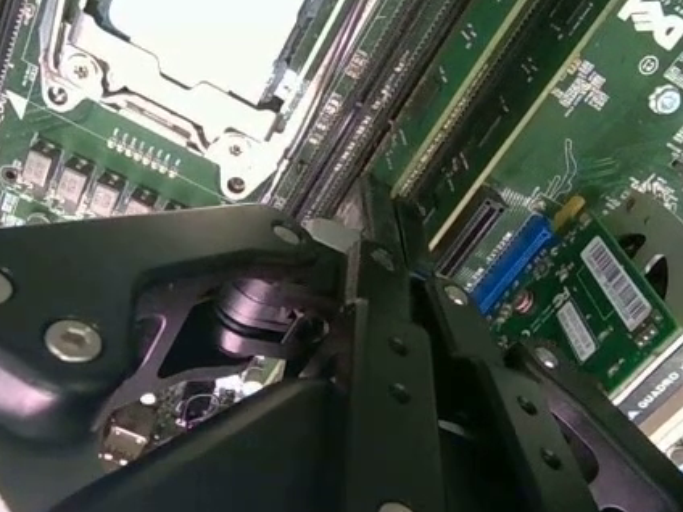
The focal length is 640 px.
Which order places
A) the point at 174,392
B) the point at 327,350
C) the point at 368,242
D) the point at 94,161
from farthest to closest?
the point at 174,392 > the point at 94,161 > the point at 368,242 > the point at 327,350

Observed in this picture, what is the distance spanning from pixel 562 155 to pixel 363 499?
0.145 meters

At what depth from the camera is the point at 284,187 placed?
0.191 meters

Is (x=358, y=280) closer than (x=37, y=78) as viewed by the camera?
Yes

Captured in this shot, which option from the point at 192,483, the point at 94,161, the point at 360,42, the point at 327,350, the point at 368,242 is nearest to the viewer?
the point at 192,483

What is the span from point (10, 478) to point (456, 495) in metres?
0.053

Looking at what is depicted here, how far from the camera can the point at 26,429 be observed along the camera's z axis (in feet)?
0.225

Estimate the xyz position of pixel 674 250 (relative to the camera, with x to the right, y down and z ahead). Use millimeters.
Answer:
(75, -1, 145)

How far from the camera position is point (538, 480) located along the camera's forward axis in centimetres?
8.1

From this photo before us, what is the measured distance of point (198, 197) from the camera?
195 mm

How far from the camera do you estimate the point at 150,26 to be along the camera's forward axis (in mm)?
163

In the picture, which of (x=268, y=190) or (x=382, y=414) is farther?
(x=268, y=190)

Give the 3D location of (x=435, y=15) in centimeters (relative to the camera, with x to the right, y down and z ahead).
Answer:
(2.4, -6.2, 16.5)

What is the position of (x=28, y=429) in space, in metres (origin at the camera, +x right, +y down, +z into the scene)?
(-0.034, 0.019, 0.069)

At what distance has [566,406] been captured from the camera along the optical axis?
114 millimetres

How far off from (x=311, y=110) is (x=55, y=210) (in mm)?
87

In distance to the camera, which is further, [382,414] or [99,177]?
[99,177]

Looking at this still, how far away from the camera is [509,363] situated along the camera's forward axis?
12.3 centimetres

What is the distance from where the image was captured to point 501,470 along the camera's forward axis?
3.38 inches

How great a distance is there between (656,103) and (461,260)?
70 mm

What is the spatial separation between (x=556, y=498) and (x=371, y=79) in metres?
0.124

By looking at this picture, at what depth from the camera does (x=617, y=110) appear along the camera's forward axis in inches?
7.04

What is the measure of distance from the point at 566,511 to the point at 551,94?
12.8 centimetres
